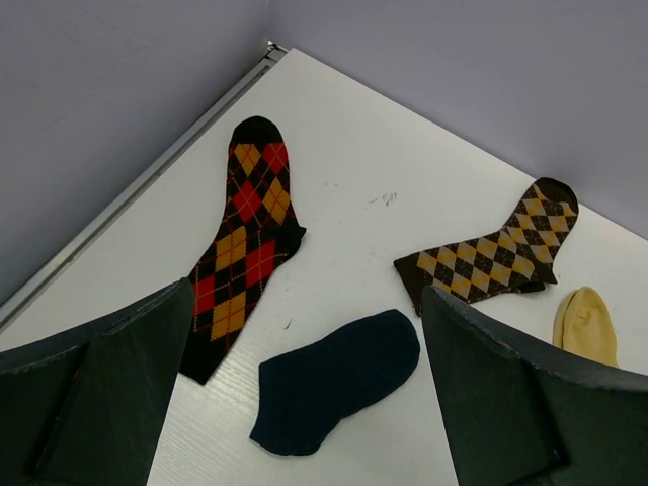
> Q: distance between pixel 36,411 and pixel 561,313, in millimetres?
539 mm
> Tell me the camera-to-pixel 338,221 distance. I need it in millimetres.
485 mm
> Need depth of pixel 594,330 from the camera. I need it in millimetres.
464 mm
